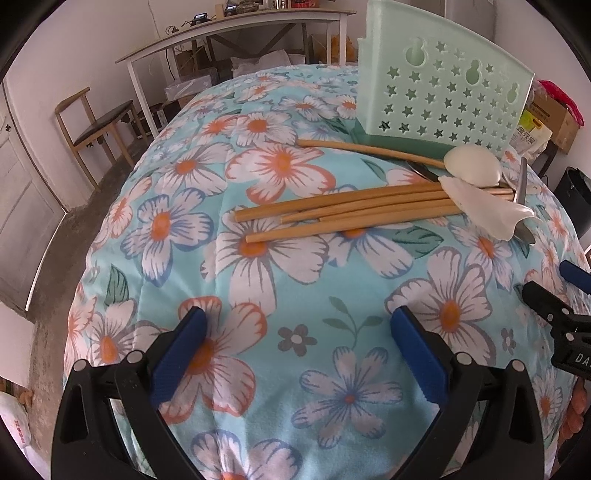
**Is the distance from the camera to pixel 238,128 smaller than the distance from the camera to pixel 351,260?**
no

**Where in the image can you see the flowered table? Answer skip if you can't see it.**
258,369

